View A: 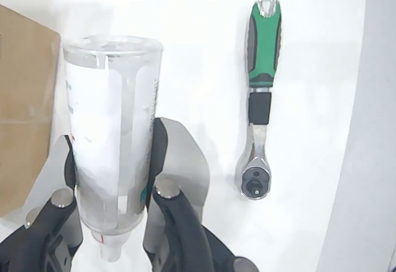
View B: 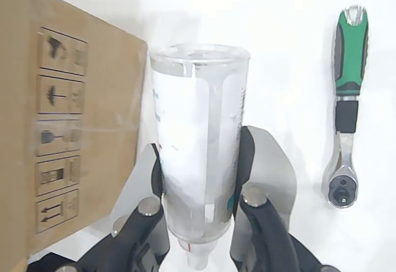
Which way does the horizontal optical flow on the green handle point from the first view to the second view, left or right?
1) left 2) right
2
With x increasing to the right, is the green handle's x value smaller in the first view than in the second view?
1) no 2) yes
2
